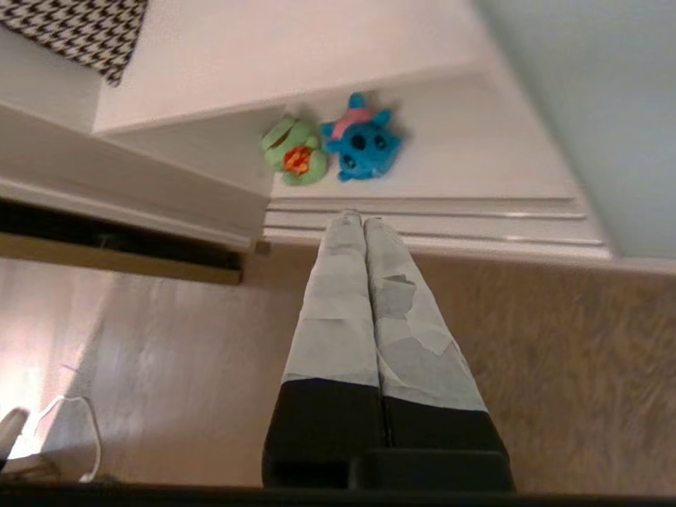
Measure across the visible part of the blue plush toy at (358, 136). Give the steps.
Physical size ~ 12.9 cm
Opposite edges: (326, 148), (385, 128)
Size in the image = sqrt((385 - 326)**2 + (148 - 128)**2) = 62 px
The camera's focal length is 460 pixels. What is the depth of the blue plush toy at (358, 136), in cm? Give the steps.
Distance = focal length * physical size / size in the image = 460 * 12.9 / 62 = 95.7 cm
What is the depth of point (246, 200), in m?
1.09
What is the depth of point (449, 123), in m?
0.88
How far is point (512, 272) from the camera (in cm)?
84.9
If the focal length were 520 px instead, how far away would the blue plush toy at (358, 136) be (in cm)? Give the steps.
Distance = focal length * physical size / size in the image = 520 * 12.9 / 62 = 108.2 cm
